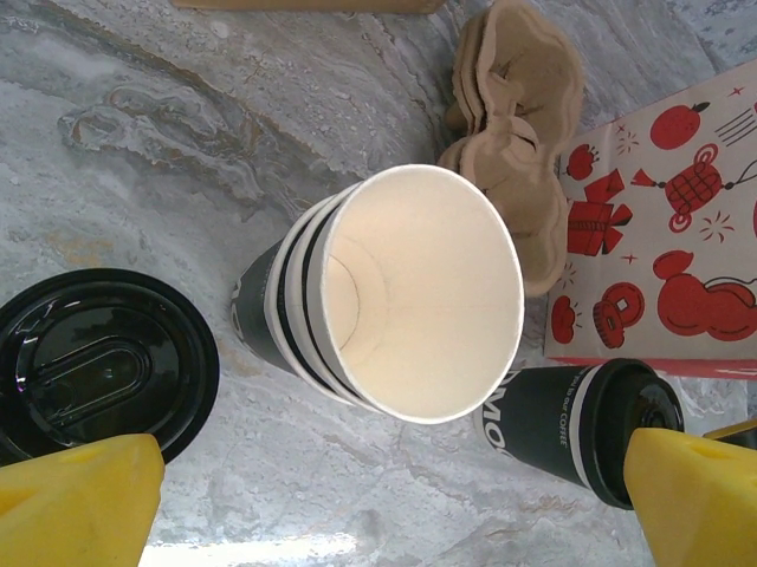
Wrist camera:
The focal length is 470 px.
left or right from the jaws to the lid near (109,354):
Left.
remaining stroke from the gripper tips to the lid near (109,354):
10 cm.
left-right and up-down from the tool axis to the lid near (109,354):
Left: 12 cm, down: 4 cm.
